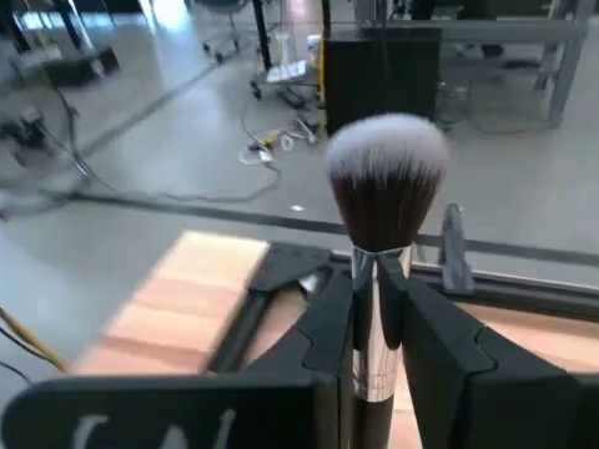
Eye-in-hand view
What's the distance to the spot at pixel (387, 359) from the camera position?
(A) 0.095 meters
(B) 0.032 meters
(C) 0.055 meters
A

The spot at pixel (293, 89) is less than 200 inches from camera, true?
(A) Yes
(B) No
A

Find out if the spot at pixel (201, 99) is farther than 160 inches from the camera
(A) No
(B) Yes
A

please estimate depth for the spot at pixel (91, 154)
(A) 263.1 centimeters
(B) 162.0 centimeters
A

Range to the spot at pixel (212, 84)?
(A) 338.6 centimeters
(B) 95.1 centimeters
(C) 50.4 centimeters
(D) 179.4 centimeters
A

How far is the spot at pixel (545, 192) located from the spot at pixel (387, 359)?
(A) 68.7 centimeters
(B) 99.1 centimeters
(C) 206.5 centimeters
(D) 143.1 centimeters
C

